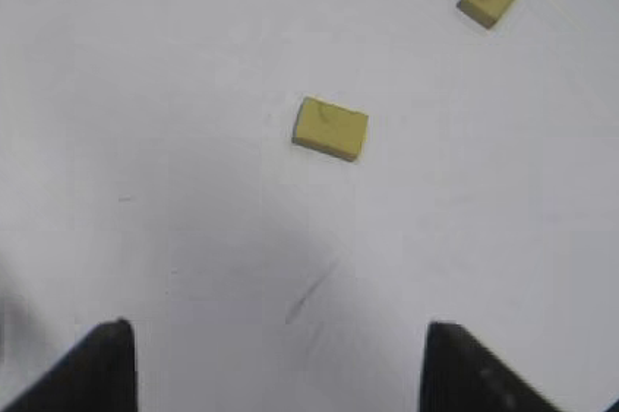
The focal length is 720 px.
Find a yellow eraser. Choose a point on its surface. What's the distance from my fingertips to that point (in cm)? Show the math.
Where the fingertips would meet: at (278, 393), depth ≈ 12.0 cm
Yellow eraser: at (328, 127), depth ≈ 33.2 cm
Ahead = object depth - fingertip depth = 33.2 - 12.0 = 21.2 cm
Right of the fingertips ≈ 2.8 cm
Down from the fingertips ≈ -6.0 cm
Total distance = √(ahead² + right² + down²) = √(21.2² + 2.8² + (-6.0)²) = 22.2 cm
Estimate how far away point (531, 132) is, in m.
0.36
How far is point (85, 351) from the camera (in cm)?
10.5
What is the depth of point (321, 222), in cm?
33.3
